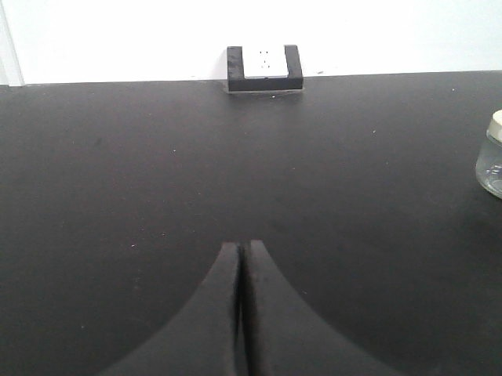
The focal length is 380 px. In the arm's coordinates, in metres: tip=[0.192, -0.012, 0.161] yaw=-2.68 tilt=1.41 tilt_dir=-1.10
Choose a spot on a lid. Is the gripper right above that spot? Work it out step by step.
Lid: pixel (496, 124)
Spot straight below the gripper: below the picture
Gap right in the picture ~ 0.256 m
Gap up in the picture ~ 0.268 m
Picture right, in the arm's axes = (cos(yaw), sin(yaw)) = (cos(-2.68), sin(-2.68)) = (-0.895, -0.445)
Picture up, in the arm's axes = (-sin(yaw), cos(yaw)) = (0.445, -0.895)
Move = gap right * picture right + gap up * picture up = 0.256 * (-0.895, -0.445) + 0.268 * (0.445, -0.895) = (-0.110, -0.354) m
Goal = tip + move = (0.192, -0.012) + (-0.110, -0.354) = (0.082, -0.366) m
Distance to move = sqrt((-0.110)**2 + (-0.354)**2) = 0.371 m
Lined up (within 0.02 m)? 0.371 >= 0.02, so no
